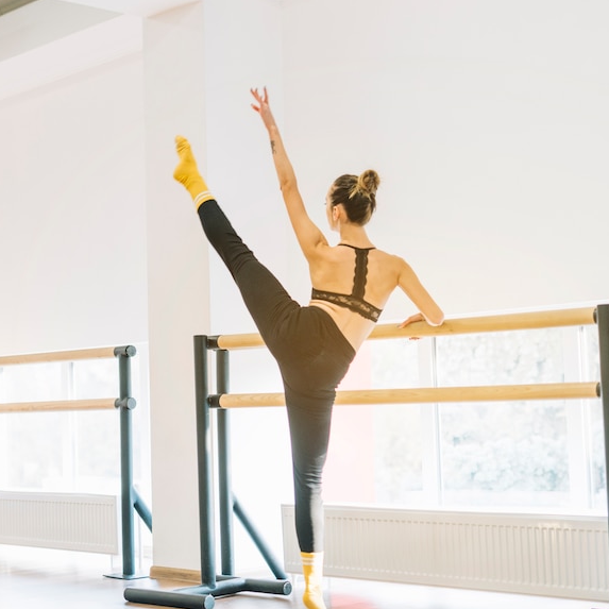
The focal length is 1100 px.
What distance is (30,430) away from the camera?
6.76m

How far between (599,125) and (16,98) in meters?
4.01

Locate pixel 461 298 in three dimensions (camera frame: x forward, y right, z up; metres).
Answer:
(4.53, 0.65, 0.03)

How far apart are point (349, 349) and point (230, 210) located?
1558mm

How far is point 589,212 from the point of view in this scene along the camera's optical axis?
4.10 meters

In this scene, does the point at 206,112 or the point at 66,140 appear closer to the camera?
the point at 206,112

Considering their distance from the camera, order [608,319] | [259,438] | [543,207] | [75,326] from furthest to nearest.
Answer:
[75,326] → [259,438] → [543,207] → [608,319]

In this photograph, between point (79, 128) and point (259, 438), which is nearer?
point (259, 438)

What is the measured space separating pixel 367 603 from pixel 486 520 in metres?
0.60

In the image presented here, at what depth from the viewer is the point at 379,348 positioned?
5.28 meters

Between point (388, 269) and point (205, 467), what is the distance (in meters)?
1.21

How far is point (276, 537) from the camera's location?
5089mm

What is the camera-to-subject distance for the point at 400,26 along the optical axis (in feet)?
15.7

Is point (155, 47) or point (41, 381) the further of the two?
point (41, 381)

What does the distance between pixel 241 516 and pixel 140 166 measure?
2318 mm

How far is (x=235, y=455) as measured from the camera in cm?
493

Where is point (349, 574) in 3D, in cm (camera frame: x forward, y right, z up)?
(425, 17, -104)

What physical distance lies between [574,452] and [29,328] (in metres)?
3.52

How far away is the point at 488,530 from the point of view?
385 centimetres

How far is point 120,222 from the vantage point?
6.06m

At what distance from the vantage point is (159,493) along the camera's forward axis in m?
4.94

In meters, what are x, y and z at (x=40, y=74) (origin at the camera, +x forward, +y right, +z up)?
(6.37, -1.53, 1.33)

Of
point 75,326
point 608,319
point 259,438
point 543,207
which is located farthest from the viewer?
point 75,326
